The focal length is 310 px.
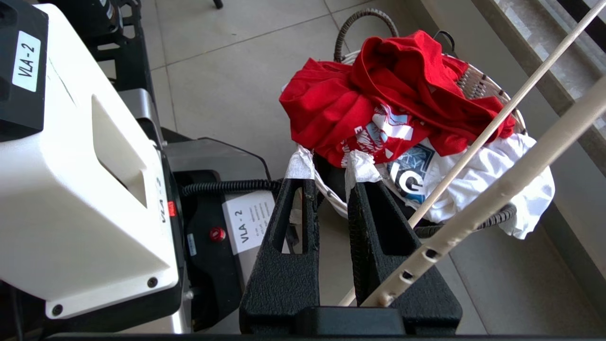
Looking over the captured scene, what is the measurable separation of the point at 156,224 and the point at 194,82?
801mm

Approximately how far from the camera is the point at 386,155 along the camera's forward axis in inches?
18.78

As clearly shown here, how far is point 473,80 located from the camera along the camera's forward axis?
54.3cm

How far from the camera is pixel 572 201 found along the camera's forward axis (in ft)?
2.08

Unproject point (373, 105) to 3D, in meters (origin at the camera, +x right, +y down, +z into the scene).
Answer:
(0.110, -0.103, 0.487)

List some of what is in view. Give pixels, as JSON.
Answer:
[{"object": "hanger", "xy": [477, 208]}]

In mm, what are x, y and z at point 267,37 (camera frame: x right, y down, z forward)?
(-126, -468, 1081)

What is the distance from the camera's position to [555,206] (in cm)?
68.4

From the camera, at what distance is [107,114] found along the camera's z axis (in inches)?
11.41

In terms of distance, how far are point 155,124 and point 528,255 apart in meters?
0.87

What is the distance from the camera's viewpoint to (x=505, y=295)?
2.299ft

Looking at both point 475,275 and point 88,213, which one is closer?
point 88,213

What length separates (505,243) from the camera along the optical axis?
0.74m

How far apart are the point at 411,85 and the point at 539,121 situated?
365mm

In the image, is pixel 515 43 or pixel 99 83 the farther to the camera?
pixel 515 43

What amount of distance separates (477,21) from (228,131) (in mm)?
724

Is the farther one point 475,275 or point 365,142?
point 475,275

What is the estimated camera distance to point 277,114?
957mm
